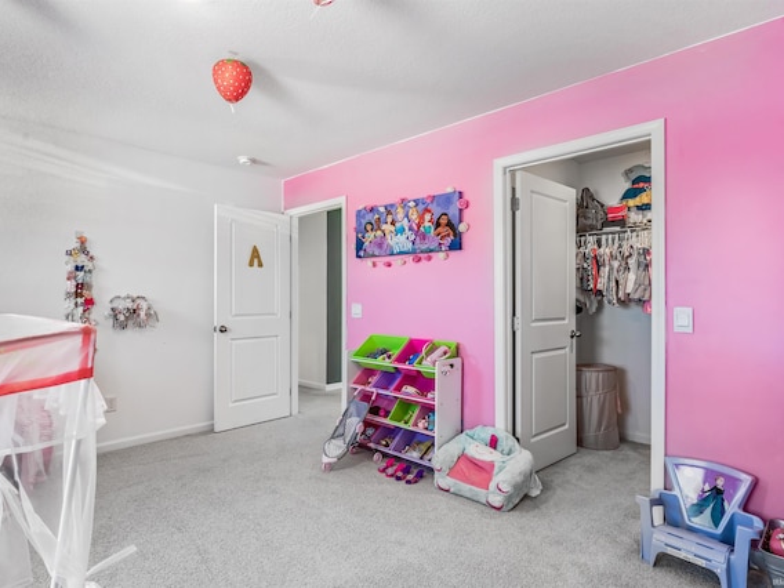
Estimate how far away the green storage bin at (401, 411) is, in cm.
321.5
